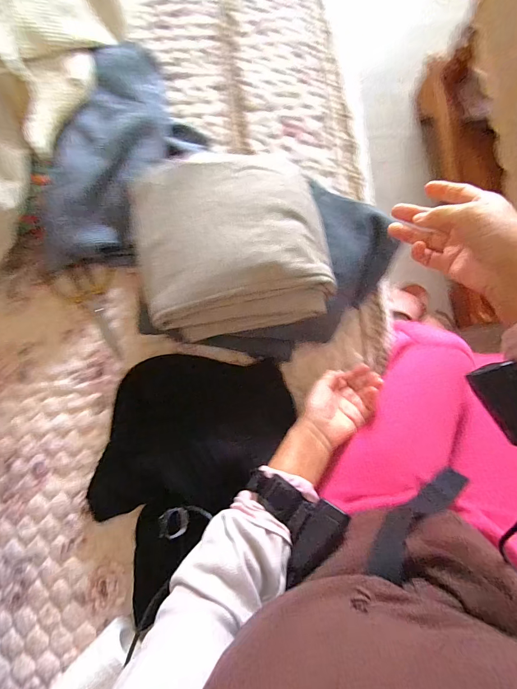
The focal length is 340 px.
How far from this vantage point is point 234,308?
1.398 feet

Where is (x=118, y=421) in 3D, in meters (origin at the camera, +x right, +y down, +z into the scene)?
(-0.194, 0.107, 0.474)

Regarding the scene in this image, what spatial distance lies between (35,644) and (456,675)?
48.6 centimetres

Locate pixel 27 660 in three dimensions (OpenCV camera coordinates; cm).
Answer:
(-28.1, 38.6, 41.8)

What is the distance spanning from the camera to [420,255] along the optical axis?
0.363 m

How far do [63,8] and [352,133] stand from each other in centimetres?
47.1

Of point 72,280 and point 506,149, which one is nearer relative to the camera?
point 72,280

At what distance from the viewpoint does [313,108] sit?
0.590m

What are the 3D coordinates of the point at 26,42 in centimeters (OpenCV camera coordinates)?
(-29.9, -39.1, 44.3)

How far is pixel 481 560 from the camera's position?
0.312 metres

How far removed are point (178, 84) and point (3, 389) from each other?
56.4 centimetres

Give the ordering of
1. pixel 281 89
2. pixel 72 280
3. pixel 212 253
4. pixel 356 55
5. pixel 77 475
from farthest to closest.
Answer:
pixel 356 55 → pixel 281 89 → pixel 72 280 → pixel 77 475 → pixel 212 253

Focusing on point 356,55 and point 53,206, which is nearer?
point 53,206

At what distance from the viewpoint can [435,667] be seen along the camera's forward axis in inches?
7.68

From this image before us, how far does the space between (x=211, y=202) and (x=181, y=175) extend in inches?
2.29

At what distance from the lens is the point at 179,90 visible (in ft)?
1.918

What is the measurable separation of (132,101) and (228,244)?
319 mm

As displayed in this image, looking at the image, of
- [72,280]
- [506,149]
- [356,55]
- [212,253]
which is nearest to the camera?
[212,253]

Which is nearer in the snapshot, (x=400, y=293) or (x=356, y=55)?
(x=400, y=293)

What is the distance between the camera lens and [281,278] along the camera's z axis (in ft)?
1.416

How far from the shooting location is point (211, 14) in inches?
24.66

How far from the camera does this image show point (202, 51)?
1.990 feet

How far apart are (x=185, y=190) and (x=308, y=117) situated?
30.1 centimetres
